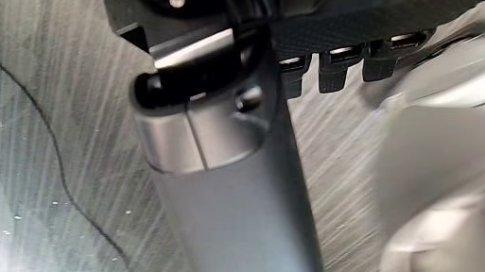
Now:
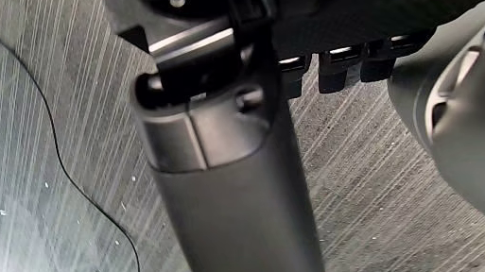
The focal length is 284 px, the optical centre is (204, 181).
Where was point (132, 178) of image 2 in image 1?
[127, 212]
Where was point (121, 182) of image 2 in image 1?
[118, 212]
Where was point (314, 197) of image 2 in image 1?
hidden
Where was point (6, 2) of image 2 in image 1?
[17, 46]
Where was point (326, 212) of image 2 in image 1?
hidden
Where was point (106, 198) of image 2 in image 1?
[105, 223]
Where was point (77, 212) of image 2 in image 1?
[80, 229]
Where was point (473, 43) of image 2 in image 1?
moved
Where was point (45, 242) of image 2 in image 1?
[54, 247]
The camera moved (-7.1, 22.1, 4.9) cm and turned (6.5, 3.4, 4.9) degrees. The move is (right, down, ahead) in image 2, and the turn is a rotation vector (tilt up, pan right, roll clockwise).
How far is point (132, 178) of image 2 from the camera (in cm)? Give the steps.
Same point in image 1: (127, 212)
Lens distortion: small
With the camera's turn undone = (127, 212) rotated by (-6.5, -3.4, -4.9) degrees = (111, 254)
Shift in y = 254 - 178 = 76 px
Pixels from centre = 254 - 181 = 73 px
Depth = (focal length × move down - pixels from centre × move ahead) / shift = (284 × 22.1 - 73 × 4.9) / 76 = (6276.4 - 357.7) / 76 = 5918.7 / 76 = 77.9 cm
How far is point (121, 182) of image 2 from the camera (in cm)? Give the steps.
Same point in image 1: (118, 212)
Lens distortion: small
With the camera's turn undone = (118, 212) rotated by (-6.5, -3.4, -4.9) degrees = (102, 254)
Shift in y = 254 - 182 = 72 px
Pixels from centre = 254 - 181 = 73 px
Depth = (focal length × move down - pixels from centre × move ahead) / shift = (284 × 22.1 - 73 × 4.9) / 72 = (6276.4 - 357.7) / 72 = 5918.7 / 72 = 82.2 cm
